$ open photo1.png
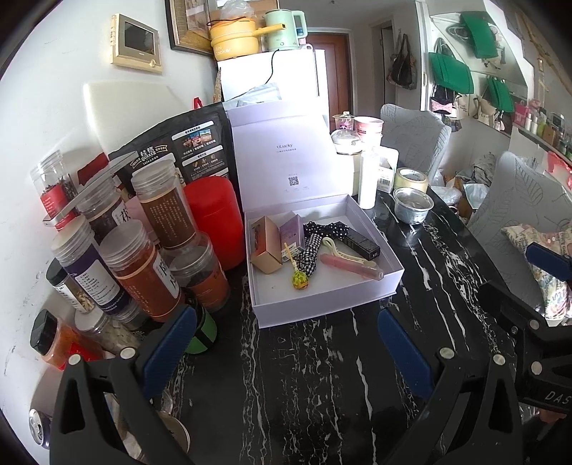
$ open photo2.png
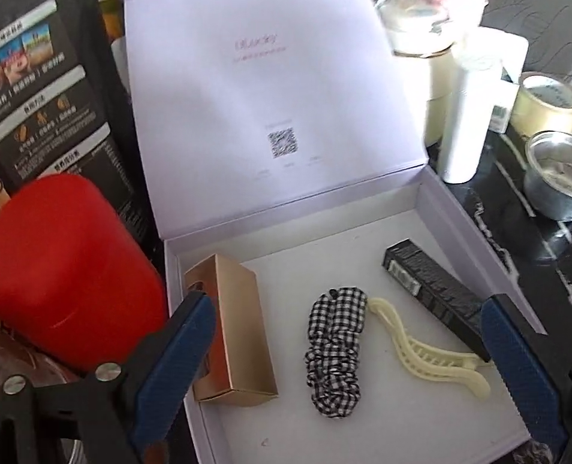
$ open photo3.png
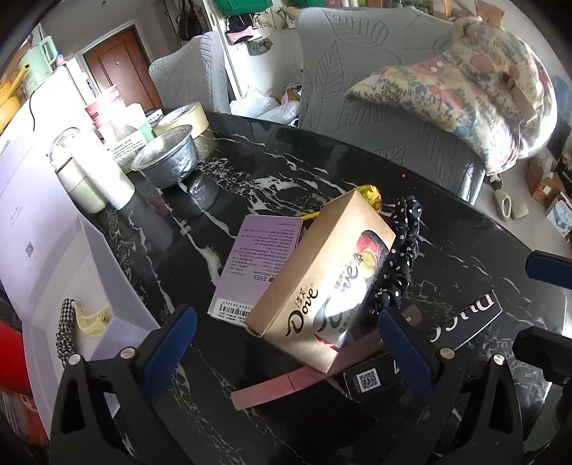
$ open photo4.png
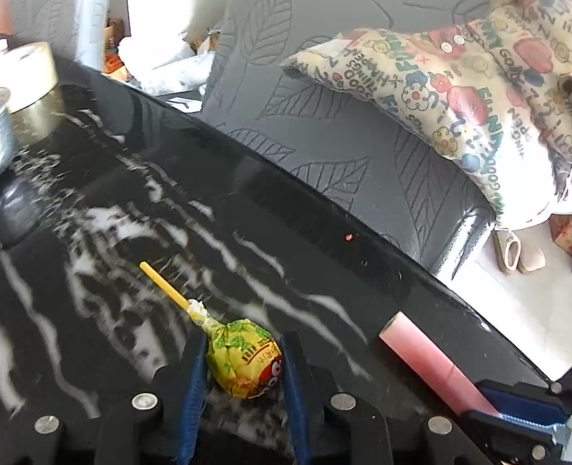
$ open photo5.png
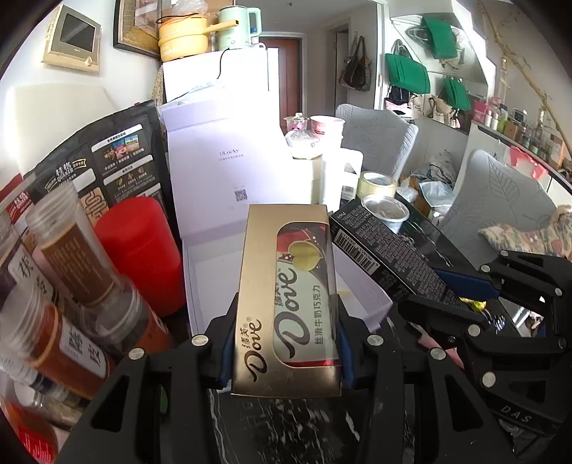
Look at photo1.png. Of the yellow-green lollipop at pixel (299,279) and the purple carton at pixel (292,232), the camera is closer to the yellow-green lollipop.
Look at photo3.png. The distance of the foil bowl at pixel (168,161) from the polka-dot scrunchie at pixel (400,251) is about 25.3cm.
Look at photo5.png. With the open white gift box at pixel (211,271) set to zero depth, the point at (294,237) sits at -23.0cm.
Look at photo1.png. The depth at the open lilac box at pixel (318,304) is 28.7cm.
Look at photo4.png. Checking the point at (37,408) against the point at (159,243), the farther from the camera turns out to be the point at (159,243).
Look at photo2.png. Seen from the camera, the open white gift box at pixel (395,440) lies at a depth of 21.2cm.
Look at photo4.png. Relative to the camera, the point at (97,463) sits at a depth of 4.6cm.
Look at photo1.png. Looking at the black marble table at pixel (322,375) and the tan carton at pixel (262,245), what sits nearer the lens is the black marble table.
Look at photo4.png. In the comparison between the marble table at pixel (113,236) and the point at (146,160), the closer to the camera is the marble table at pixel (113,236).
